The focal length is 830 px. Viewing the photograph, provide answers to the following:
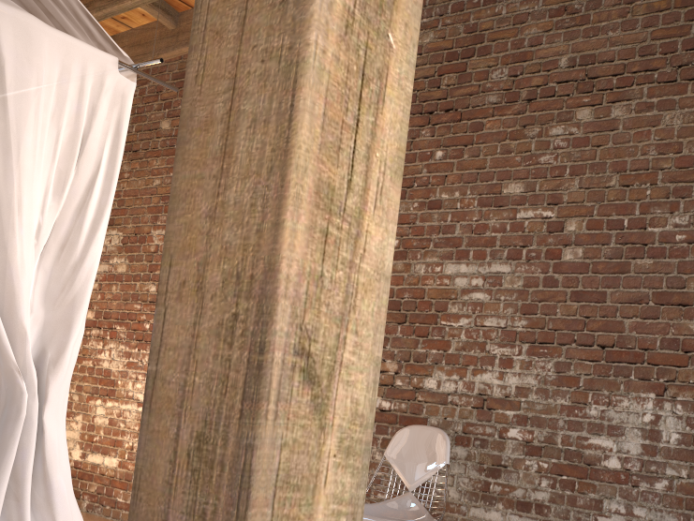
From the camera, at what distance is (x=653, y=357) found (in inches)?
136

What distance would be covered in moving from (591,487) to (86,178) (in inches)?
95.0

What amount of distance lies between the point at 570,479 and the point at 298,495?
261 centimetres

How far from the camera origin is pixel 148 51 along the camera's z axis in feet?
20.0

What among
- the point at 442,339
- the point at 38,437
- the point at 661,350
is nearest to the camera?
the point at 38,437

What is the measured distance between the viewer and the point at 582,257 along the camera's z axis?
12.4 feet

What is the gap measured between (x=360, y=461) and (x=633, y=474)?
7.87 ft

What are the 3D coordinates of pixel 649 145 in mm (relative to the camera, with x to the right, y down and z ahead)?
(1347, -513, 3685)

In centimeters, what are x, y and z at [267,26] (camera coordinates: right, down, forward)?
(-13, -37, 139)

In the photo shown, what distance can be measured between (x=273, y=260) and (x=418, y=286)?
309cm

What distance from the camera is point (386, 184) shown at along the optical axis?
1477 millimetres

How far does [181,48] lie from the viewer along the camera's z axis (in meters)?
5.86

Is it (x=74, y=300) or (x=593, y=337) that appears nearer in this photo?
(x=74, y=300)

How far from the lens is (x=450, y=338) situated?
13.6 feet

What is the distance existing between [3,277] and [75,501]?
2.67ft

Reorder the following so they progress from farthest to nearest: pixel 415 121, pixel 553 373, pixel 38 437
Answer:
pixel 415 121, pixel 553 373, pixel 38 437

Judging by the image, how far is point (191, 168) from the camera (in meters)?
1.44

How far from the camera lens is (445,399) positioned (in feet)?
13.4

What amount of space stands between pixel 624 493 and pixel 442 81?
2.33m

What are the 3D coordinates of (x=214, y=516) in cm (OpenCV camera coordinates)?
(-20, 39, 125)

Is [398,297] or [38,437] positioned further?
[398,297]

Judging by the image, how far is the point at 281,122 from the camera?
1.33 m
